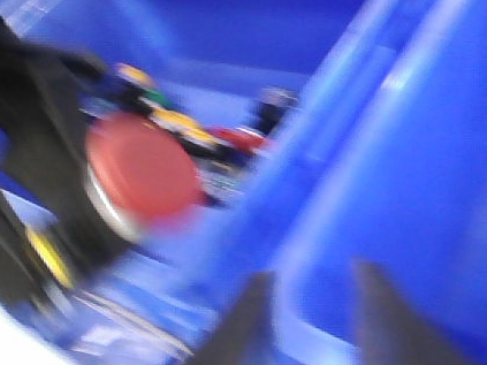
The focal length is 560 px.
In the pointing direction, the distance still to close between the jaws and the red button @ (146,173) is 7 centimetres.
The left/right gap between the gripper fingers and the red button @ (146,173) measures 5 centimetres left.
